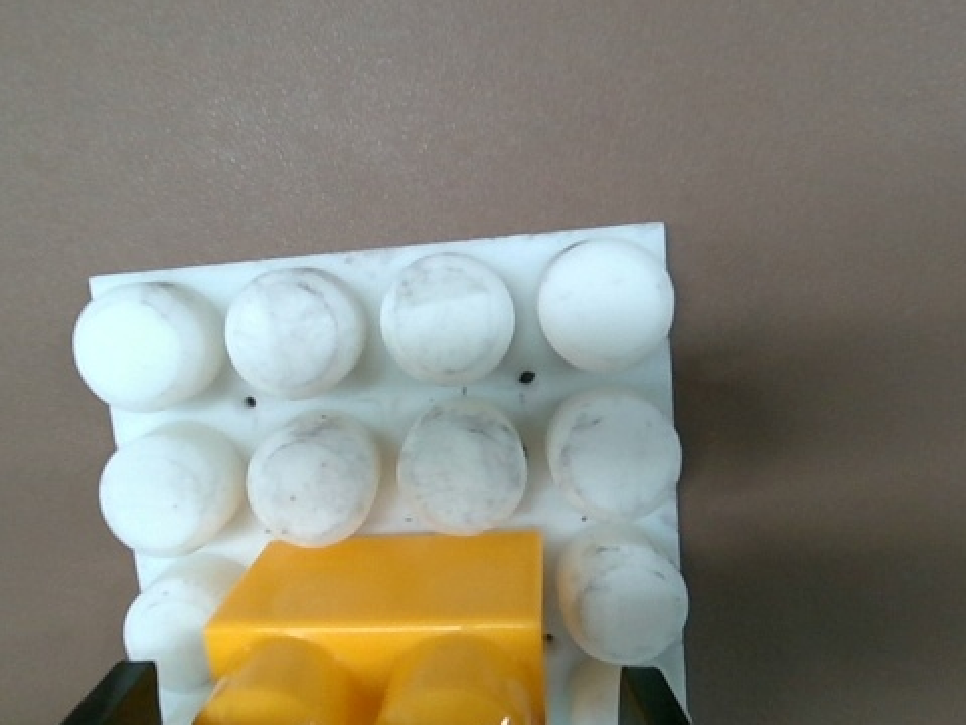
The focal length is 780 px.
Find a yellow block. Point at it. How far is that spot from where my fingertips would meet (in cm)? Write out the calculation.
Where the fingertips would meet: pixel (392, 682), depth ~ 16.4 cm
Yellow block: pixel (379, 651), depth ~ 14.1 cm
Forward = object depth - fingertip depth = 14.1 - 16.4 = -2.3 cm
Right of the fingertips ~ -0.1 cm
Down from the fingertips ~ -1.5 cm
Distance = sqrt(forward**2 + right**2 + down**2) = sqrt((-2.3)**2 + (-0.1)**2 + (-1.5)**2) = 2.7 cm
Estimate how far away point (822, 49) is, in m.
0.166
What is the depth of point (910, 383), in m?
0.176
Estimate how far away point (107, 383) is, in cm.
16.2
